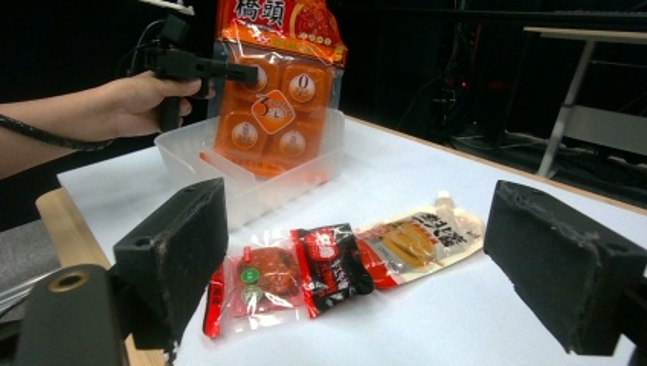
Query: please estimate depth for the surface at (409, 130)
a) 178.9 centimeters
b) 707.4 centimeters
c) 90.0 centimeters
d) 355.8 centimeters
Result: a)
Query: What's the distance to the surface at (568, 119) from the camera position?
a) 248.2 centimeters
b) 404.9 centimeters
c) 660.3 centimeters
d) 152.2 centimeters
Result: d)
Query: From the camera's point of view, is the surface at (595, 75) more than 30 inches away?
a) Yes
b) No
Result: a)
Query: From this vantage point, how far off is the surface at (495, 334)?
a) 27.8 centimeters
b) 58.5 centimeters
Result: a)
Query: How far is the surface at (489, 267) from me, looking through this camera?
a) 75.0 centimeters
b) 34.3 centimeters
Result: b)
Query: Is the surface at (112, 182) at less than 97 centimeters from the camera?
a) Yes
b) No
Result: a)
